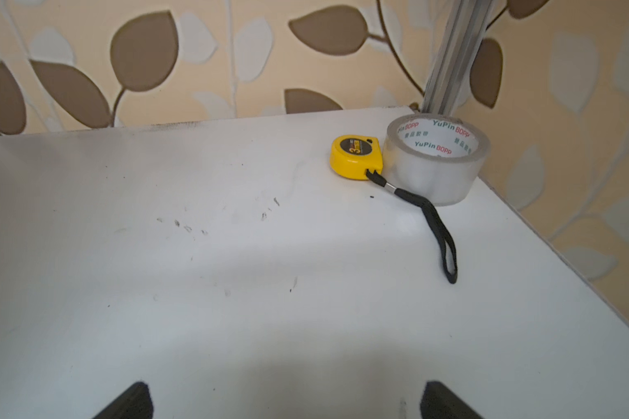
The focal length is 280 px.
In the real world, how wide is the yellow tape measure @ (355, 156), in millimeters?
Roughly 53 millimetres.

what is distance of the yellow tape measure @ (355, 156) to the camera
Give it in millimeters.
Roughly 286 millimetres.

